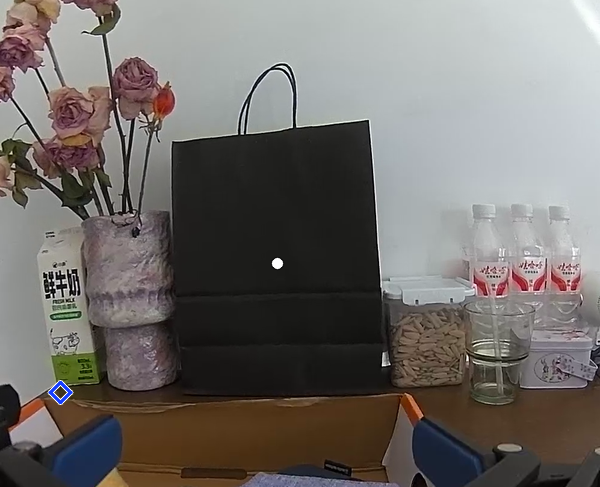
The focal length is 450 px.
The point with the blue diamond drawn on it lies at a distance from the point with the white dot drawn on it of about 37 cm.
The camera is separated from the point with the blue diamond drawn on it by 56 cm.
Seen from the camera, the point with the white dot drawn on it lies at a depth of 53 cm.
